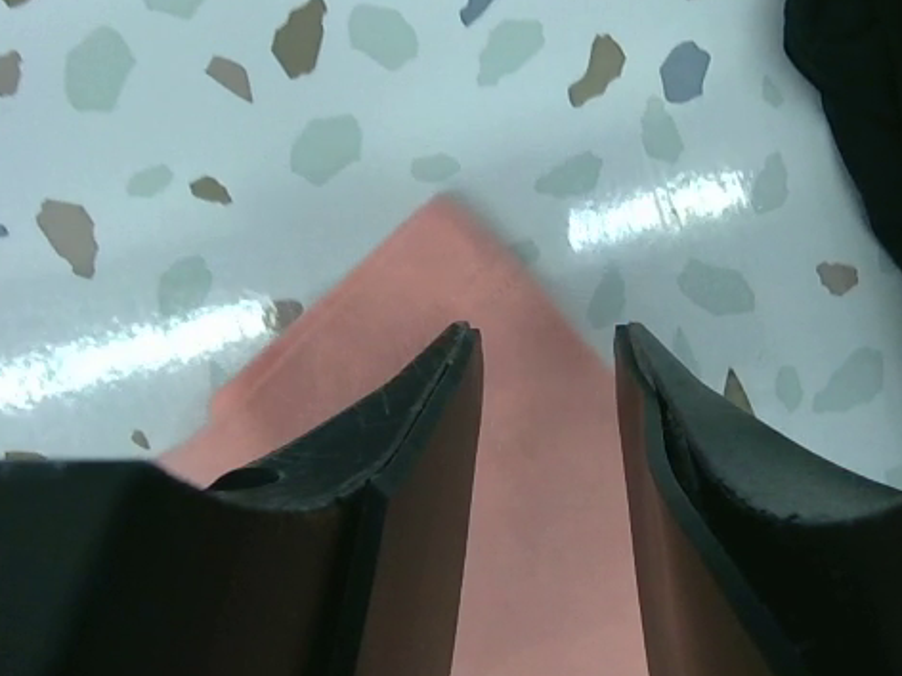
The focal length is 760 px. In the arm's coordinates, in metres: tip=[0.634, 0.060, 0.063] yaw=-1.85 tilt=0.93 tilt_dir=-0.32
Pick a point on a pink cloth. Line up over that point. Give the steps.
Pink cloth: pixel (551, 625)
Going straight down, the gripper lands at: (539, 330)
Gap right in the image ≈ 0.004 m
Gap up in the image ≈ -0.075 m
Image right, in the arm's axes = (cos(yaw), sin(yaw)) = (cos(-1.85), sin(-1.85)) = (-0.276, -0.961)
Image up, in the arm's axes = (-sin(yaw), cos(yaw)) = (0.961, -0.276)
Move = gap right · image right + gap up · image up = 0.004 · (-0.276, -0.961) + (-0.075) · (0.961, -0.276) = (-0.073, 0.017) m
Goal = tip + move = (0.634, 0.060) + (-0.073, 0.017) = (0.561, 0.077) m
Length of the move = √((-0.073)² + 0.017²) = 0.075 m
Already lined up (within 0.02 m)? 0.075 ≥ 0.02, so no
